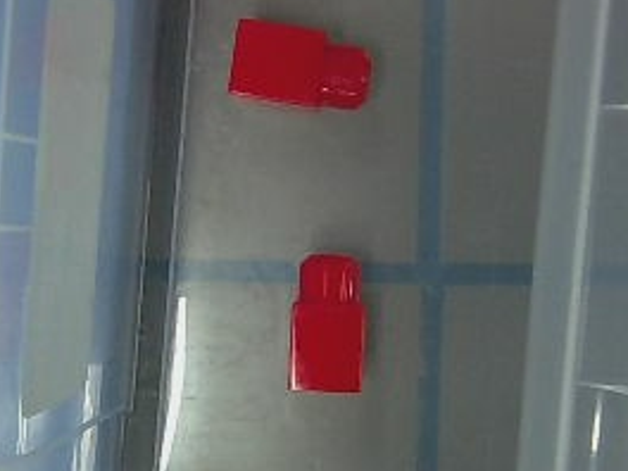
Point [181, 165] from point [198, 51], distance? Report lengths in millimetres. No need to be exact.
The Euclidean distance from point [181, 165] to point [198, 51] measures 49 mm.

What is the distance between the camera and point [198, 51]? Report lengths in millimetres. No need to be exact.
Relative to the camera, point [198, 51] sits at a depth of 480 mm.

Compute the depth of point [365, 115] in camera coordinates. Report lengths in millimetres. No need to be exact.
The camera's distance to point [365, 115] comes out to 481 mm.

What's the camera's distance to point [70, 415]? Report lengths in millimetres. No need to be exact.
Seen from the camera, point [70, 415] lies at a depth of 404 mm.

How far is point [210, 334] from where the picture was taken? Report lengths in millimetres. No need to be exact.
The picture puts point [210, 334] at a depth of 483 mm.

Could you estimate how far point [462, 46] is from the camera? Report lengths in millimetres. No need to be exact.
The camera sees point [462, 46] at a depth of 480 mm.

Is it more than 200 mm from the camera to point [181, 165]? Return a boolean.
true

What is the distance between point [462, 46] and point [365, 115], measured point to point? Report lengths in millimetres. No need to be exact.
The direct distance between point [462, 46] and point [365, 115] works out to 50 mm.

